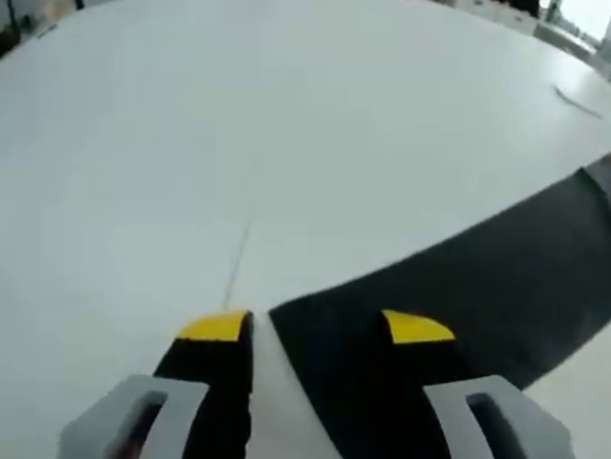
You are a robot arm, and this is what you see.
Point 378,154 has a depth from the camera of 7.9 inches.
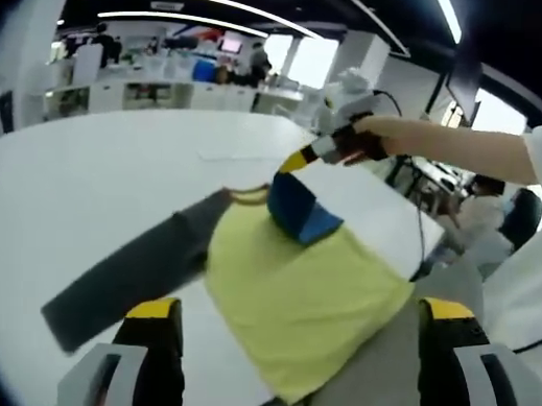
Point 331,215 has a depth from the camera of 21.0 inches.
